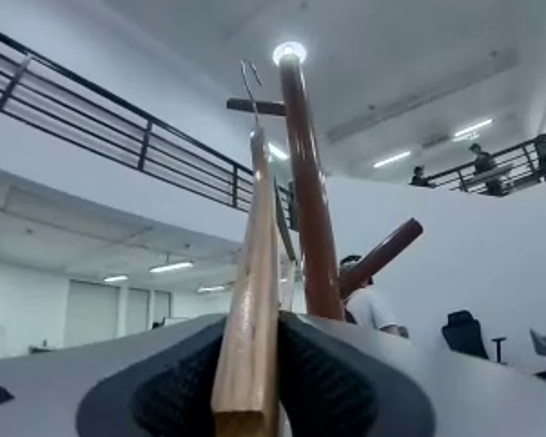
What is the depth value of the spot at pixel (109,97) (metres)? Roughly is fine. Reply in plain English.
=> From the lens, the spot at pixel (109,97) is about 2.7 m away.
Between the spot at pixel (443,339) and the spot at pixel (487,113), how much farther out is the latter (metres)? Roughly is fine. Reply in plain English.
=> Along the optical axis, the spot at pixel (487,113) is offset behind the spot at pixel (443,339) by 2.6 m.
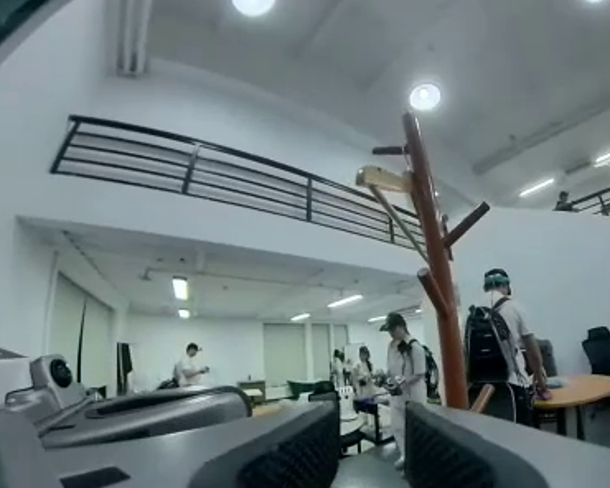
What is the depth value of the spot at pixel (157,226) (metres)? Roughly is fine. Reply in plain English.
=> From the lens, the spot at pixel (157,226) is about 2.6 m away.
Between the spot at pixel (506,370) and the spot at pixel (469,281), how much farther out is the latter (metres)? Roughly is fine. Reply in plain English.
=> Along the optical axis, the spot at pixel (469,281) is offset behind the spot at pixel (506,370) by 2.9 m.
